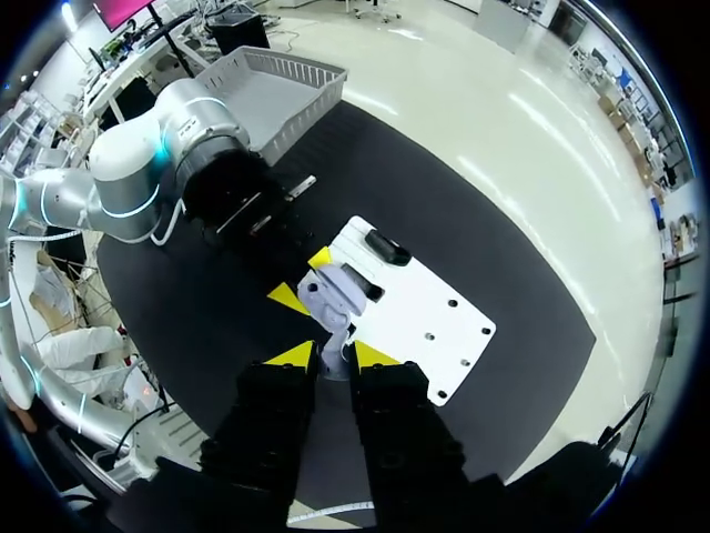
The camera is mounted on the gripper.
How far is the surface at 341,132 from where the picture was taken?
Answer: Approximately 37.9 centimetres.
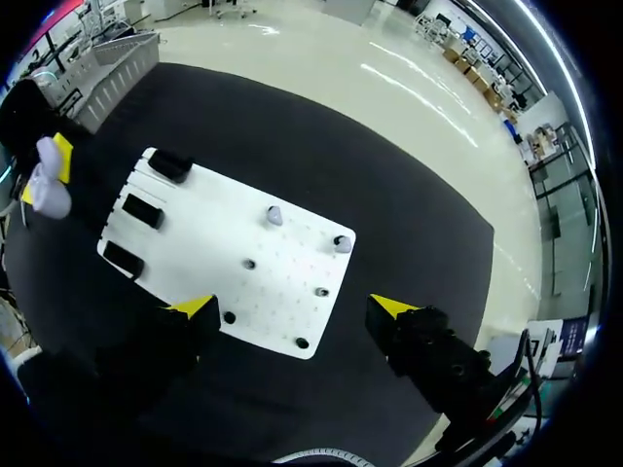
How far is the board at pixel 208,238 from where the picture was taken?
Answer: Approximately 20.3 centimetres.
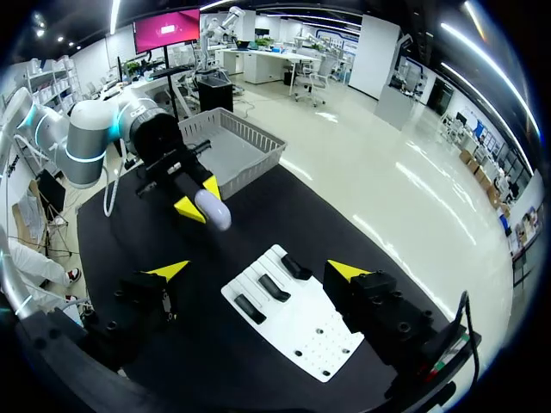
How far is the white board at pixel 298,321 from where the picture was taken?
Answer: Approximately 28.5 centimetres.
